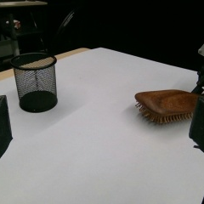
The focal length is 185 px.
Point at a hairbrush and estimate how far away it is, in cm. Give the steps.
Pixel: (167, 104)
Endpoints: (166, 90), (168, 122)
Size in the image = √((168 − 166)² + (122 − 90)²) = 32 px
Physical size ≈ 6.5 cm
Distance = focal length × physical size ÷ size in the image = 185 × 6.5 ÷ 32 = 37.6 cm
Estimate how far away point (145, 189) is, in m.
0.242
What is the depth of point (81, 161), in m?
0.277
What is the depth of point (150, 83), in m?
0.515
